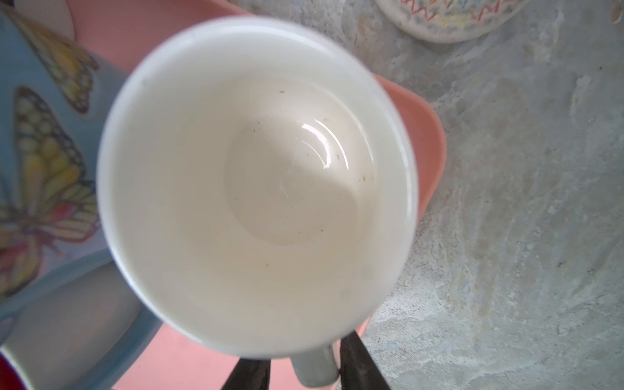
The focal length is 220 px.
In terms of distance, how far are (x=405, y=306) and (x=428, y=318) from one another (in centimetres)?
2.0

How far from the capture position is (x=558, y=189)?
0.505ft

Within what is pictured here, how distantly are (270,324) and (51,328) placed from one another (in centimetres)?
8.2

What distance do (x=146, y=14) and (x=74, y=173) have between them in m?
0.119

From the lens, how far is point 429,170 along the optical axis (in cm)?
13.6

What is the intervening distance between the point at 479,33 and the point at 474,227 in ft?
0.350

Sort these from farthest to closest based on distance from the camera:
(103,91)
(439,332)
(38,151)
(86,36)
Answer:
1. (439,332)
2. (86,36)
3. (103,91)
4. (38,151)

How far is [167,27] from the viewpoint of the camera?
12.8cm

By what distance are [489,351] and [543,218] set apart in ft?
0.320

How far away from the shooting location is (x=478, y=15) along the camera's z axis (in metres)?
0.131

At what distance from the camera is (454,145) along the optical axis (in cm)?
14.7

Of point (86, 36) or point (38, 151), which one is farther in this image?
point (86, 36)

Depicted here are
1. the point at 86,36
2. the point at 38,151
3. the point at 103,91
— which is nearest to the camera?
the point at 38,151

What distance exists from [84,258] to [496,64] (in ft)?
0.704

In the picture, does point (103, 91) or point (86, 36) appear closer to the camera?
point (103, 91)

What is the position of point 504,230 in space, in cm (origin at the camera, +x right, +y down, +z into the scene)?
(12.9, 2.3, 15.6)

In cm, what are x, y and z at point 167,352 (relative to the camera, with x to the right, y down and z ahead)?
(-10.9, 11.1, 15.4)

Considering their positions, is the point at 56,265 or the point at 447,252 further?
the point at 447,252

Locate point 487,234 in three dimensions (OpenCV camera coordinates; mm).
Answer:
(118, 26, 156)

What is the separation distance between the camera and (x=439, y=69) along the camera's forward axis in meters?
0.141

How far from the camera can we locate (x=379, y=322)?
0.161 meters

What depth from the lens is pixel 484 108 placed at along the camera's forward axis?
14.5 centimetres

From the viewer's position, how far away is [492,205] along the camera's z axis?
15.3cm
